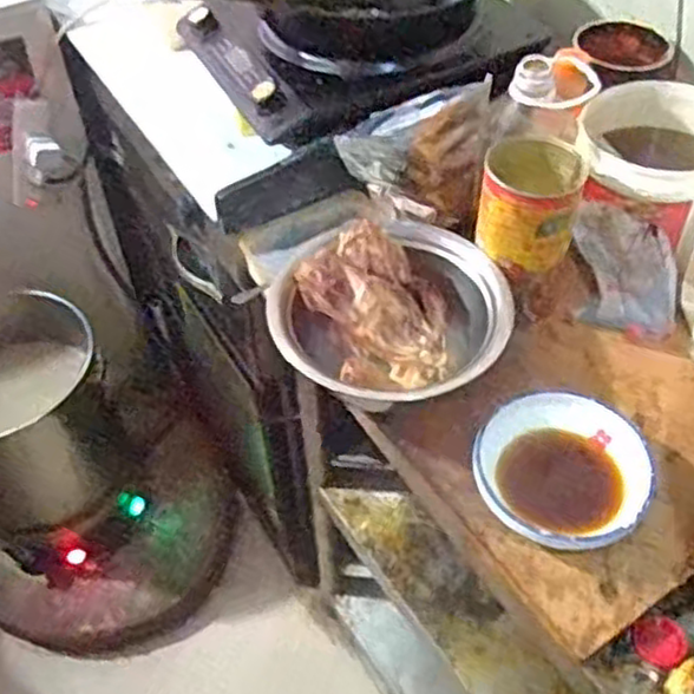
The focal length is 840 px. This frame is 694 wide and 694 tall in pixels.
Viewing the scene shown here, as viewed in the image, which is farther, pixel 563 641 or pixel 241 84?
pixel 241 84

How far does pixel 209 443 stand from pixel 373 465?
0.462 metres

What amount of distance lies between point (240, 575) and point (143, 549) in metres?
0.192

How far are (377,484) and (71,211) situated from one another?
70.9 centimetres

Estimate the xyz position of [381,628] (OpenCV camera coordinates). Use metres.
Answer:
(0.062, 0.500, 1.502)

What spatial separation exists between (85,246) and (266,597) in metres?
0.748

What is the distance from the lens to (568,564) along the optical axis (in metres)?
0.767

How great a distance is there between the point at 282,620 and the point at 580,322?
95.7 centimetres

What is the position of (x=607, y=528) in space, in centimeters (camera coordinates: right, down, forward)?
(22.8, 15.9, 74.0)

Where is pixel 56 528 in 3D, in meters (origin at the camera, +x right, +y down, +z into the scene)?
(-0.541, 0.337, 1.570)

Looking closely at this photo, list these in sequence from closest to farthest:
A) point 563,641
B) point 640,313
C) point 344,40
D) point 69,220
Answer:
point 563,641 → point 640,313 → point 344,40 → point 69,220

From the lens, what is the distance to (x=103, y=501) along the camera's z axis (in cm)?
158.4

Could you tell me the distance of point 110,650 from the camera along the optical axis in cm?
156.1

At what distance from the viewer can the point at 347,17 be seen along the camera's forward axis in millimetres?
1062

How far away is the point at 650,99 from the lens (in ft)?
3.172

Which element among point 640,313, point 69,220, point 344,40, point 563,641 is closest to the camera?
point 563,641

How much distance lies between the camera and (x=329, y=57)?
1048mm

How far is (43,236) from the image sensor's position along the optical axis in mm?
1465

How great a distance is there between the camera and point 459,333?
924 mm

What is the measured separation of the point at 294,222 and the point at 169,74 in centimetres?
47.7

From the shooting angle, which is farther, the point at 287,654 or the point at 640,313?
the point at 287,654

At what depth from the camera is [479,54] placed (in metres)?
1.016
